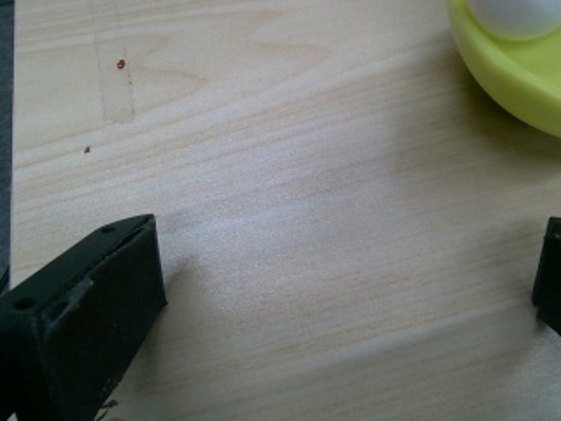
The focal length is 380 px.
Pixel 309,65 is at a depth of 126 mm.
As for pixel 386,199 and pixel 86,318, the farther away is pixel 386,199.
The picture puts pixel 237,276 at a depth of 102 mm.
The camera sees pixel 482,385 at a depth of 87 mm.
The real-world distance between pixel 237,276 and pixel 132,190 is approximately 41 mm.
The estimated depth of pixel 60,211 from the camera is 113 mm.
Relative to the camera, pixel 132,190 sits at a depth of 114 mm.
